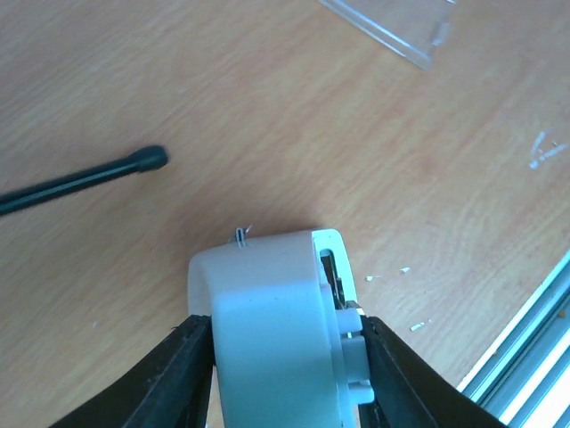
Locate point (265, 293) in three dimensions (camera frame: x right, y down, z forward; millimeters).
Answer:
(-4, 20, 85)

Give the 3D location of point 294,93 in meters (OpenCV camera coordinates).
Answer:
(0.010, -0.099, 0.292)

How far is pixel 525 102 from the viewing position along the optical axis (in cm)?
31.6

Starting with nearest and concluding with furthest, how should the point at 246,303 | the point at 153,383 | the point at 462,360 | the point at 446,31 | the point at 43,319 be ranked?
the point at 153,383, the point at 246,303, the point at 43,319, the point at 462,360, the point at 446,31

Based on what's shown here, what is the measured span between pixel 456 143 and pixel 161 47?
0.863ft

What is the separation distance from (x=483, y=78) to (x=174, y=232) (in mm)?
303

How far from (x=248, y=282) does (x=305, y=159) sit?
20.9cm

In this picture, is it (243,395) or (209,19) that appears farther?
(209,19)

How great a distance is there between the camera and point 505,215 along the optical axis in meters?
0.301

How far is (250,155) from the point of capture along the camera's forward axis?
282 millimetres

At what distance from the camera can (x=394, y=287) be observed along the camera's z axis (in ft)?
0.928

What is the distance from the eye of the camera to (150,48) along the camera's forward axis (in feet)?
0.928

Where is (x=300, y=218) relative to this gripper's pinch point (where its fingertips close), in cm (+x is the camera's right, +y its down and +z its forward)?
(1.4, -2.8, 18.5)

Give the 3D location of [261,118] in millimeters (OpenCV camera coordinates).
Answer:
(-17, -77, 287)

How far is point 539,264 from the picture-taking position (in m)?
0.299

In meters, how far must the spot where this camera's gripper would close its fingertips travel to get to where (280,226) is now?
0.184

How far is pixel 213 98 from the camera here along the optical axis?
0.284 metres

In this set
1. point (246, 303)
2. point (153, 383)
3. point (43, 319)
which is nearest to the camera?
point (153, 383)

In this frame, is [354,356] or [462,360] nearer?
[354,356]

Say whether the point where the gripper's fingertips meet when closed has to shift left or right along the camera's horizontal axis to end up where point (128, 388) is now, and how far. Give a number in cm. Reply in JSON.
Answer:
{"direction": "left", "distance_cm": 2.7}

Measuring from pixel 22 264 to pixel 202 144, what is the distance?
0.159 m

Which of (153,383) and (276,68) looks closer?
(153,383)

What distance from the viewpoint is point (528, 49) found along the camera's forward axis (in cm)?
32.2

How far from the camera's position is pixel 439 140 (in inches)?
11.89

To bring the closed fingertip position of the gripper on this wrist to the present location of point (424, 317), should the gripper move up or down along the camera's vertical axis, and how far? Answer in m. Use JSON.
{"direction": "down", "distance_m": 0.053}

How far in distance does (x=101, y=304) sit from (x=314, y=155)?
20.0 centimetres

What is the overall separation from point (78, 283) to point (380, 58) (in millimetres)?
307
